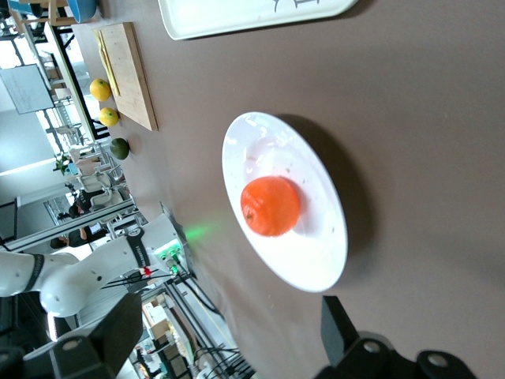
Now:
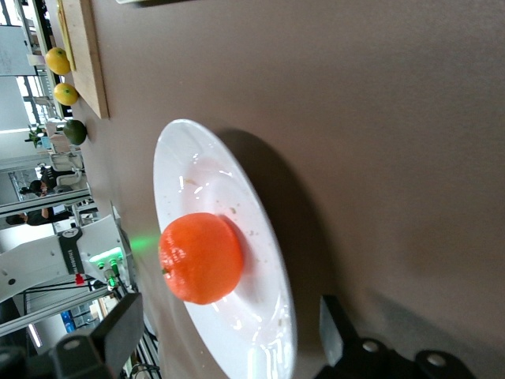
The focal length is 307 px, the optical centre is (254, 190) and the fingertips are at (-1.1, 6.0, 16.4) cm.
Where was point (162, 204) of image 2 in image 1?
[229, 180]
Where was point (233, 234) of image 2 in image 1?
[290, 186]
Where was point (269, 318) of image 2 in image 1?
[324, 236]
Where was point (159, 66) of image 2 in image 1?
[212, 80]
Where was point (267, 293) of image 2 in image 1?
[320, 220]
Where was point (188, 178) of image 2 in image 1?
[249, 156]
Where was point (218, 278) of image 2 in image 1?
[285, 215]
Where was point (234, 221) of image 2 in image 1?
[289, 177]
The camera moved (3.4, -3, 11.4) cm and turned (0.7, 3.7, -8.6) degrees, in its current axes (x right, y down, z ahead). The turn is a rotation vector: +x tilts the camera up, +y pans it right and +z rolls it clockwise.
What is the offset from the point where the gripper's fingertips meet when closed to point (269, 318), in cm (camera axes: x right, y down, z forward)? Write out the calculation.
In image 1: (324, 236)
Lens distortion: small
Corrected for the turn = (324, 236) rotated by (-0.7, -3.7, 8.6) degrees = (296, 248)
Shift in y = 248 - 318 = -70 px
Pixels from centre = 248 - 190 = 58 px
Depth = (focal length * move down - pixels from centre * move ahead) / shift = (307 * (-3) - 58 * 11.4) / (-70) = (-921 - 661.2) / (-70) = -1582.2 / (-70) = 22.6 cm
Right of the camera = (x - centre x) * depth / focal length = (269 - 254) * 22.6 / 307 = 1.1 cm
Down from the camera = (y - centre y) * depth / focal length = (318 - 190) * 22.6 / 307 = 9.4 cm
From the fingertips = (right, down, depth) - fingertips = (1.1, 9.4, 22.6) - (-1.1, 6.0, 16.4) = (2.2, 3.4, 6.2) cm
Would closing now pinch that exact spot? no
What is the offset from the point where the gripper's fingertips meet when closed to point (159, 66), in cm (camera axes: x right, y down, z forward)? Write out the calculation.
In image 1: (212, 80)
Lens distortion: small
Corrected for the turn = (212, 80) rotated by (-0.7, -3.7, 8.6) degrees = (209, 77)
Shift in x = 209 - 159 = 50 px
Pixels from centre = 209 - 254 = -45 px
Depth = (focal length * move right - pixels from centre * move ahead) / shift = (307 * 3.4 - (-45) * 11.4) / 50 = (1043.8 - (-513)) / 50 = 1556.8 / 50 = 31.1 cm
Right of the camera: about -9.7 cm
Down from the camera: about -12.7 cm
From the fingertips = (right, down, depth) - fingertips = (-9.7, -12.7, 31.1) - (-1.1, 6.0, 16.4) = (-8.6, -18.7, 14.7) cm
Would closing now pinch that exact spot? no
